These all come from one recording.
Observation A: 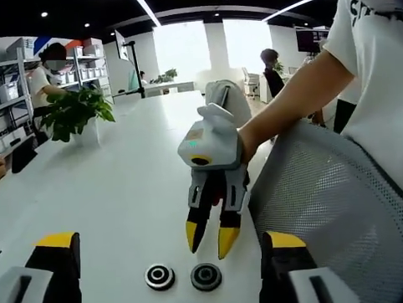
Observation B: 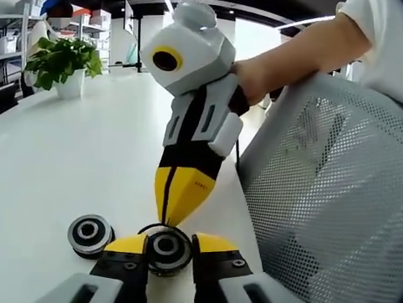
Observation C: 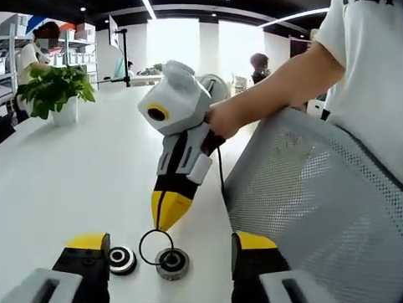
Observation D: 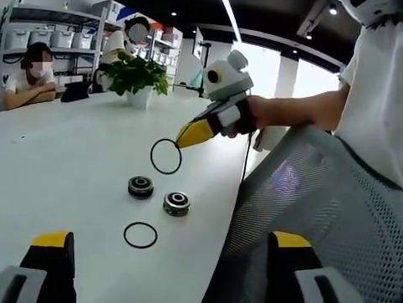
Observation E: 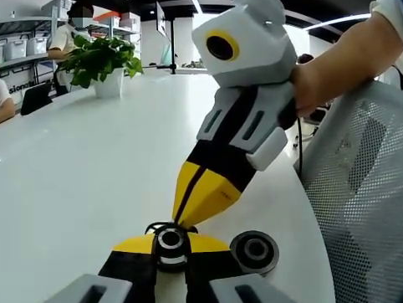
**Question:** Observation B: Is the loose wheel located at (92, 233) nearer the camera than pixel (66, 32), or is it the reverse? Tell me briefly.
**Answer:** That would be the loose wheel located at (92, 233).

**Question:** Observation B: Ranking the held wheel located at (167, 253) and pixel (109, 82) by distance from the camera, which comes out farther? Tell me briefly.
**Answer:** Pixel (109, 82) is further away.

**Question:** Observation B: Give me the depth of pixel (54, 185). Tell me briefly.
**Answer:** Its depth is about 0.6 feet.

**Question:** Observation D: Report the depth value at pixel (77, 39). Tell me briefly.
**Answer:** It's roughly 5.1 feet from the lens.

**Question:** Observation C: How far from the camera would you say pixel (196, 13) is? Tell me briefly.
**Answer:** Close to 14.2 feet.

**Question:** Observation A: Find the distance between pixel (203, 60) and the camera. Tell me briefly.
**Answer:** 16.8 feet.

